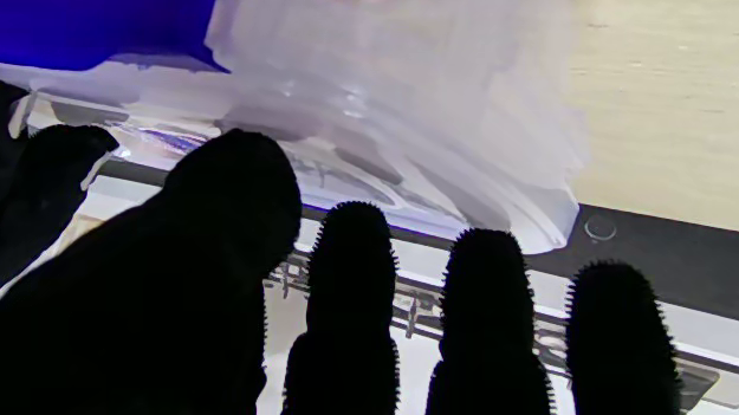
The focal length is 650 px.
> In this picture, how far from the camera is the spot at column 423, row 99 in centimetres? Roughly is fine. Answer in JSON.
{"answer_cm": 11}
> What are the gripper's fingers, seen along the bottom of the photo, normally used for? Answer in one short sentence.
They are used for grasping and holding objects.
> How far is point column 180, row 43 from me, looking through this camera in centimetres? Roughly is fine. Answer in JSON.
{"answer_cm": 8}
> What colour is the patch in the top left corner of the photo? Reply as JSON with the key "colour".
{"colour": "blue"}
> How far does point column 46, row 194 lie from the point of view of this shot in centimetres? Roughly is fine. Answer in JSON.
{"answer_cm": 18}
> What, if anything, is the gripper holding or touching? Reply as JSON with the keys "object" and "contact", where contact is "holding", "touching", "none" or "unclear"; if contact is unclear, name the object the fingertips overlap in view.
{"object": "translucent plastic item", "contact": "unclear"}
